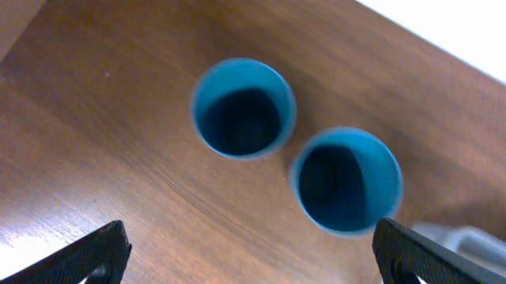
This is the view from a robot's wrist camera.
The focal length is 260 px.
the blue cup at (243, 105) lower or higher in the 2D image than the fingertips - higher
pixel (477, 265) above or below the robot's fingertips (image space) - below
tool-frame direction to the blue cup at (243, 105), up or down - down
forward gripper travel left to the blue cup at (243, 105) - 0.266 meters
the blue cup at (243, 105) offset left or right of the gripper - 0.014 meters left
